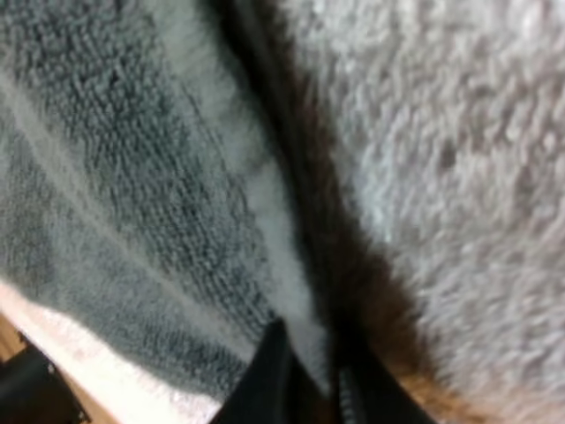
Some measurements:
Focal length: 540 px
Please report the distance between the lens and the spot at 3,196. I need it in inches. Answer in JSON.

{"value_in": 7.2}

